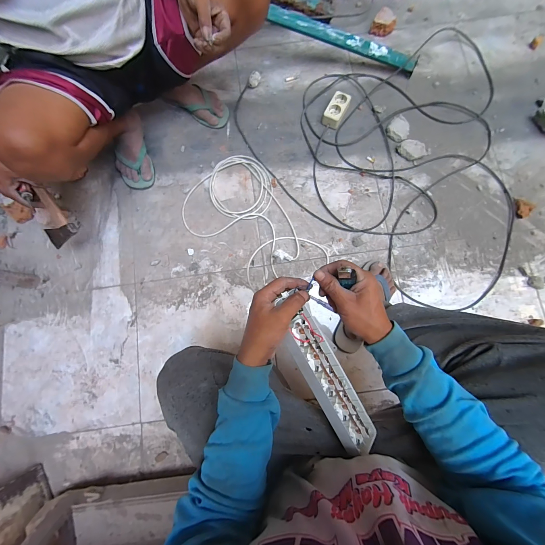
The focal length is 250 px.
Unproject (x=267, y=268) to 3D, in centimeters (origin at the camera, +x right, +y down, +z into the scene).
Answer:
(-1.4, -1.3, 77.1)

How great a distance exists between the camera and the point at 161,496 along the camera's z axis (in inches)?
24.03

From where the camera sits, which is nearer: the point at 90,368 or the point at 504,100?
the point at 90,368

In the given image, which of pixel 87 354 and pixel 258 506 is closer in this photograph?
pixel 258 506

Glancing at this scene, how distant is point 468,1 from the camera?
3.123ft

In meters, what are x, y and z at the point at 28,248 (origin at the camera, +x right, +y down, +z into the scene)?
(-0.762, -0.075, 0.786)

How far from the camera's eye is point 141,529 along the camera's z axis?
1.909 ft

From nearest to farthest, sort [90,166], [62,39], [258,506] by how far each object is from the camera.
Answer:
[258,506]
[62,39]
[90,166]

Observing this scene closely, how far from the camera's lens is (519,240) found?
0.776 meters

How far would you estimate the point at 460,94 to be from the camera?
875mm

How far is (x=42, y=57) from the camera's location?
0.526m

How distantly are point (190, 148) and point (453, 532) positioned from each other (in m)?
0.995

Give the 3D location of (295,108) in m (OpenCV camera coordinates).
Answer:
(0.078, -0.561, 0.861)

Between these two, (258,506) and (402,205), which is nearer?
(258,506)

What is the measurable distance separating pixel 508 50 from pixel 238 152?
103.0cm

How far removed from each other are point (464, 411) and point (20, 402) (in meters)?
1.050

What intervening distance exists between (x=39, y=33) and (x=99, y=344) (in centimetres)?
74.1

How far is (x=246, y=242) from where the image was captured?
30.97 inches

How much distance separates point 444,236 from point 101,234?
1073 millimetres

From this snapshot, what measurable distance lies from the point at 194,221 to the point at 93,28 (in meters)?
0.460

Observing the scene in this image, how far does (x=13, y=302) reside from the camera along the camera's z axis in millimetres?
755

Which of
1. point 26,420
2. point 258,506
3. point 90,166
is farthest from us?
point 90,166

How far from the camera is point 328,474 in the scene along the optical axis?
337 mm
